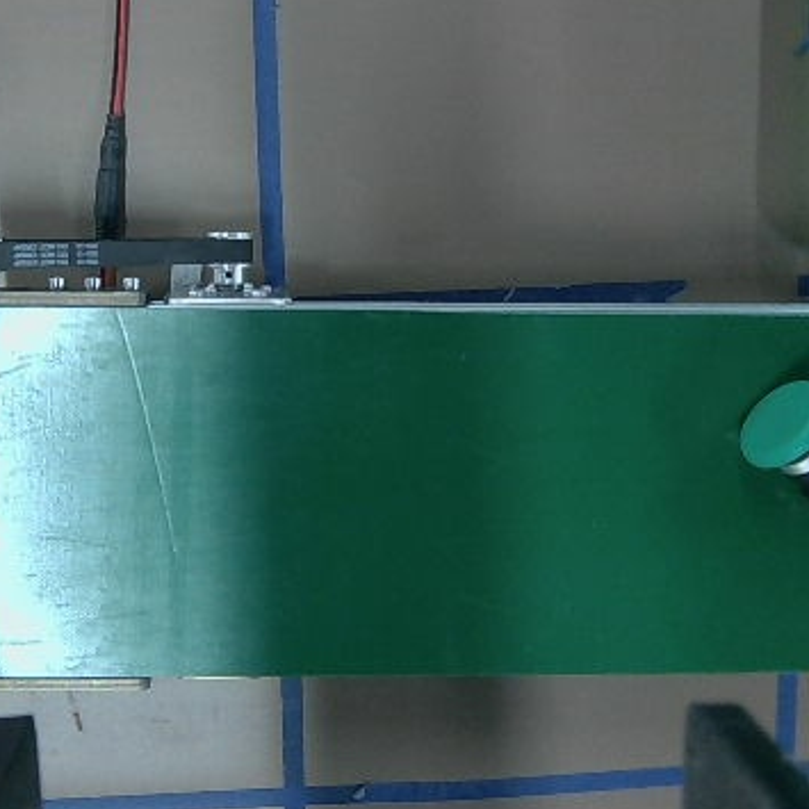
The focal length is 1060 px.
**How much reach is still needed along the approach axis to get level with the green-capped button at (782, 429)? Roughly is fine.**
That'd be 252 mm.

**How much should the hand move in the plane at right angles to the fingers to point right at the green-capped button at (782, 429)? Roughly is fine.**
Move the gripper 184 mm right and 0 mm up.

